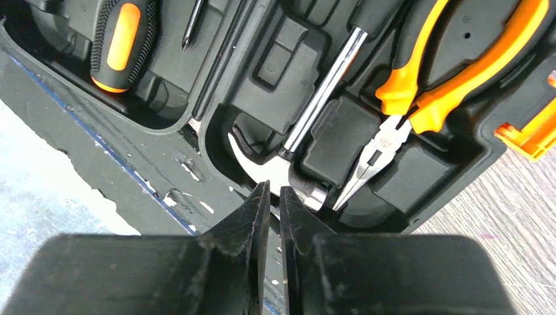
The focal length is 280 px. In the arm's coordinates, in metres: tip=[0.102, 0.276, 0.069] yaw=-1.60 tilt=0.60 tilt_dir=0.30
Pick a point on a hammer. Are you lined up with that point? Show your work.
Hammer: at (273, 168)
Where the gripper would land if lowered straight down: (285, 170)
Offset right in the picture ≈ -0.008 m
Offset up in the picture ≈ 0.001 m
Picture right, in the arm's axes = (cos(yaw), sin(yaw)) = (cos(-1.60), sin(-1.60)) = (-0.029, -1.000)
Picture up, in the arm's axes = (-sin(yaw), cos(yaw)) = (1.000, -0.029)
Move = offset right · picture right + offset up · picture up = -0.008 · (-0.029, -1.000) + 0.001 · (1.000, -0.029) = (0.001, 0.008) m
Target = tip + move = (0.102, 0.276) + (0.001, 0.008) = (0.103, 0.284) m
Distance to move = √(0.001² + 0.008²) = 0.008 m
Lined up (within 0.02 m)? 0.008 < 0.02, so yes
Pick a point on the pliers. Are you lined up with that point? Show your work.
Pliers: at (433, 105)
Where the gripper would land if lowered straight down: (285, 170)
Offset right in the picture ≈ 0.079 m
Offset up in the picture ≈ 0.043 m
Picture right, in the arm's axes = (cos(yaw), sin(yaw)) = (cos(-1.60), sin(-1.60)) = (-0.029, -1.000)
Picture up, in the arm's axes = (-sin(yaw), cos(yaw)) = (1.000, -0.029)
Move = offset right · picture right + offset up · picture up = 0.079 · (-0.029, -1.000) + 0.043 · (1.000, -0.029) = (0.041, -0.080) m
Target = tip + move = (0.102, 0.276) + (0.041, -0.080) = (0.143, 0.196) m
Distance to move = √(0.041² + (-0.080)²) = 0.090 m
Lined up (within 0.02 m)? 0.090 ≥ 0.02, so no
